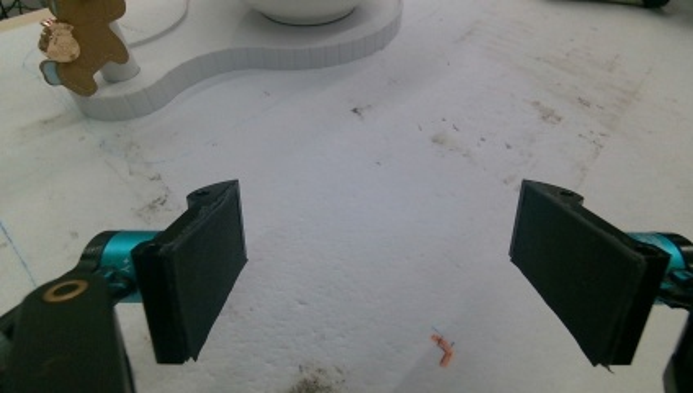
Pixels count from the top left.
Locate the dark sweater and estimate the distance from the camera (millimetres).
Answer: I'd need a view that shows the dark sweater, and this one doesn't.
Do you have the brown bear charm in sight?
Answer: Yes.
